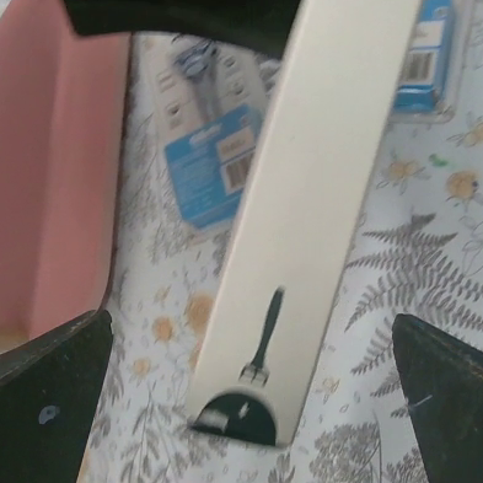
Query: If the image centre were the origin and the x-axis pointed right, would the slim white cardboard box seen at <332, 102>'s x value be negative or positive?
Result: positive
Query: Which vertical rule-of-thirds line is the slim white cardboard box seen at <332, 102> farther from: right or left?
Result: left
